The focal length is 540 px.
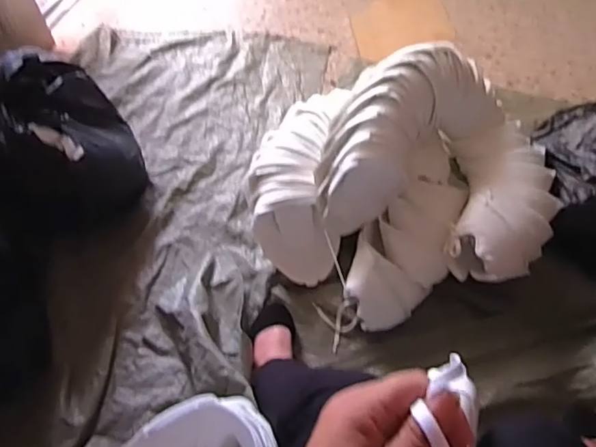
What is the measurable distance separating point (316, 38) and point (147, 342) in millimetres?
1042

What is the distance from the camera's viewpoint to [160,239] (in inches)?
48.57

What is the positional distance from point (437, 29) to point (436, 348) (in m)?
1.032

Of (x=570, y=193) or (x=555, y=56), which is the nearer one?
(x=570, y=193)

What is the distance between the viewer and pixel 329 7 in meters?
1.746

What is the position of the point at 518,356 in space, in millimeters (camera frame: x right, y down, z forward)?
(444, 268, 1089)

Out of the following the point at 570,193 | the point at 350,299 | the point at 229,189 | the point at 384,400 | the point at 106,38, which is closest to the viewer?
the point at 384,400

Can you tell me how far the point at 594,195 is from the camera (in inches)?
45.33

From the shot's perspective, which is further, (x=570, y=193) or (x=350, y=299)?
(x=570, y=193)

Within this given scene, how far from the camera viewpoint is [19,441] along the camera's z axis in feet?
3.273

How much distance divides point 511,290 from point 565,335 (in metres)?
0.163

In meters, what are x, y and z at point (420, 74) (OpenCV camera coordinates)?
(0.246, -0.301, 1.091)

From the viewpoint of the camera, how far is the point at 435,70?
1.109m

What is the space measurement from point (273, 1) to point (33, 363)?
1.300 meters

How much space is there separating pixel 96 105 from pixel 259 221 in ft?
1.616

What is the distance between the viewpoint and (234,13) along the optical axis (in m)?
1.731

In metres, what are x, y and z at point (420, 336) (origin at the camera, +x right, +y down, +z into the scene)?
(0.252, 0.234, 1.118)

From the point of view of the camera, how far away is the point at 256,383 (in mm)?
965

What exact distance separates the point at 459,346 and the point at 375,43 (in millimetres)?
977

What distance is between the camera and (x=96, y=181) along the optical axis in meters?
1.173

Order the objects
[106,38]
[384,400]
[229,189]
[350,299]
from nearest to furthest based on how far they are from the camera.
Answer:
1. [384,400]
2. [350,299]
3. [229,189]
4. [106,38]

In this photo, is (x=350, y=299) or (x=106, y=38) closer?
(x=350, y=299)

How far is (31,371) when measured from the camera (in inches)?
41.66
